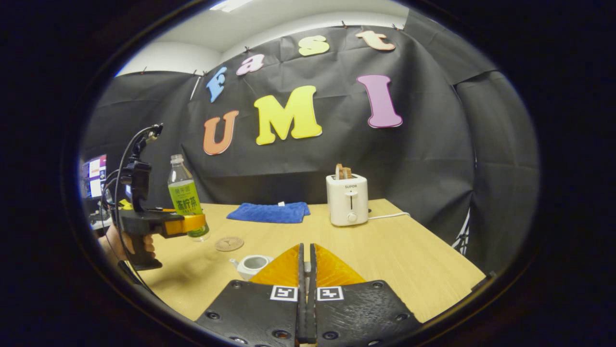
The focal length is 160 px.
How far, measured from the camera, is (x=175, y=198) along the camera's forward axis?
22.2 cm

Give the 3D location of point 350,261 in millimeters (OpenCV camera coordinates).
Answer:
(93, 177, 295)

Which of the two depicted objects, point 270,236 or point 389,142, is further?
point 389,142

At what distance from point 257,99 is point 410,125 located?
83.6cm

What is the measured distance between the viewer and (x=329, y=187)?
0.51 metres

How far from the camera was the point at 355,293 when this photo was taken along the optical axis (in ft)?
0.20

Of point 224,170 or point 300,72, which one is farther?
point 224,170

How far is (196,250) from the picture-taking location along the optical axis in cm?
33.6

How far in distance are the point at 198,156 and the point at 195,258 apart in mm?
944

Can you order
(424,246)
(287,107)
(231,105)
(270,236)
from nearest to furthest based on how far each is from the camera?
(424,246), (270,236), (287,107), (231,105)

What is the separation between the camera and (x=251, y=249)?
379 millimetres

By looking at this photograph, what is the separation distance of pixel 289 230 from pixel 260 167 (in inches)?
18.00

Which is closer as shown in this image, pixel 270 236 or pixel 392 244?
pixel 392 244

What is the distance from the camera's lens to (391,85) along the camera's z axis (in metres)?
0.51

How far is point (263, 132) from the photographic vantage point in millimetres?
782

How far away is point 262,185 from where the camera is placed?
828 millimetres

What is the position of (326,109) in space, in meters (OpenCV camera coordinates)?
(0.095, -0.418, 0.655)

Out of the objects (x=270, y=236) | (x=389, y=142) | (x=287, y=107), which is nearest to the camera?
(x=270, y=236)

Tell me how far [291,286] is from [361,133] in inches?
27.38

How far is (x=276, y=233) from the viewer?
1.590 feet

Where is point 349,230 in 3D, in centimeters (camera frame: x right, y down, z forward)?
(13.2, 14.6, 45.9)

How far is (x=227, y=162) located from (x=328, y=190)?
2.212ft

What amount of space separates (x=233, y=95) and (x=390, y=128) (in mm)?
988
